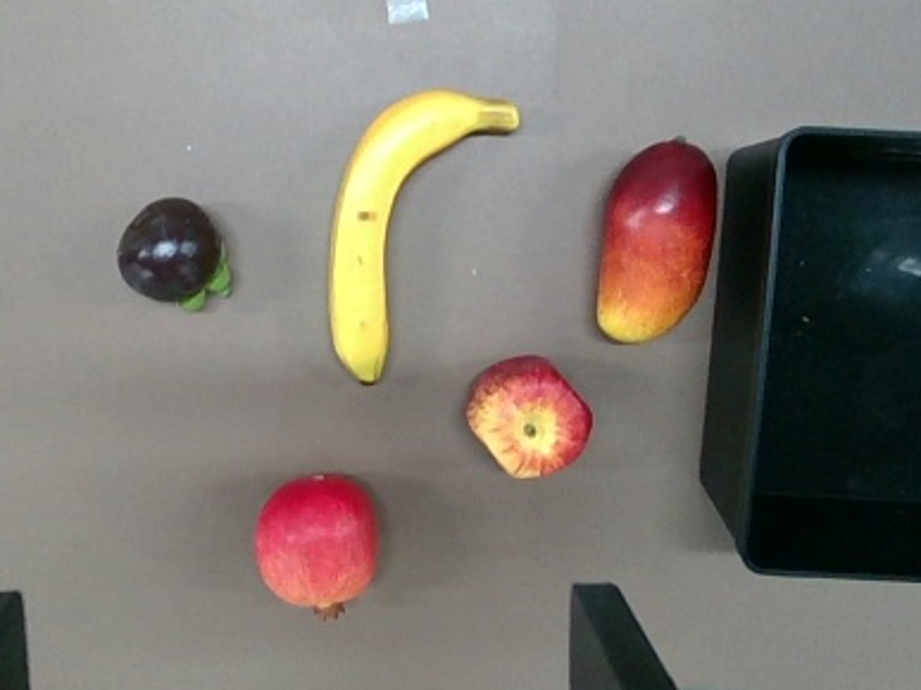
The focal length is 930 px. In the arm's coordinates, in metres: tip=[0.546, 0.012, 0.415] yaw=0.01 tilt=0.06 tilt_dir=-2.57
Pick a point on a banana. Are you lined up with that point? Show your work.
Banana: pixel (367, 239)
Spot straight below the gripper: (376, 287)
Gap right in the image: about -0.005 m
Gap up in the image: about 0.029 m
Image right, in the arm's axes = (cos(yaw), sin(yaw)) = (cos(0.01), sin(0.01)) = (1.000, 0.010)
Image up, in the arm's axes = (-sin(yaw), cos(yaw)) = (-0.010, 1.000)
Move = gap right * image right + gap up * image up = -0.005 * (1.000, 0.010) + 0.029 * (-0.010, 1.000) = (-0.005, 0.029) m
Goal = tip + move = (0.546, 0.012) + (-0.005, 0.029) = (0.541, 0.041) m
Length of the move = sqrt((-0.005)^2 + 0.029^2) = 0.029 m
Lined up (within 0.02 m)? 0.029 >= 0.02, so no
